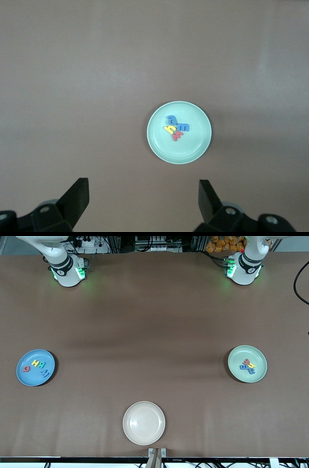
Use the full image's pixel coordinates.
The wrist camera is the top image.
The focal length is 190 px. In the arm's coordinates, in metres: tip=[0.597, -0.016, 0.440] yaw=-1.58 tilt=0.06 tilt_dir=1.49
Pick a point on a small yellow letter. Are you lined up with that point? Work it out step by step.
Small yellow letter: pixel (169, 130)
Spot straight below the gripper: (160, 125)
Error right in the picture ≈ 0.028 m
Error up in the picture ≈ -0.015 m
Picture right, in the arm's axes = (cos(yaw), sin(yaw)) = (cos(-1.58), sin(-1.58)) = (-0.009, -1.000)
Picture up, in the arm's axes = (-sin(yaw), cos(yaw)) = (1.000, -0.009)
Move = error right · picture right + error up · picture up = 0.028 · (-0.009, -1.000) + (-0.015) · (1.000, -0.009) = (-0.015, -0.028) m
New position = tip + move = (0.597, -0.016) + (-0.015, -0.028) = (0.582, -0.044) m
Length of the move = √((-0.015)² + (-0.028)²) = 0.032 m
Lined up (within 0.02 m)? 0.032 ≥ 0.02, so no
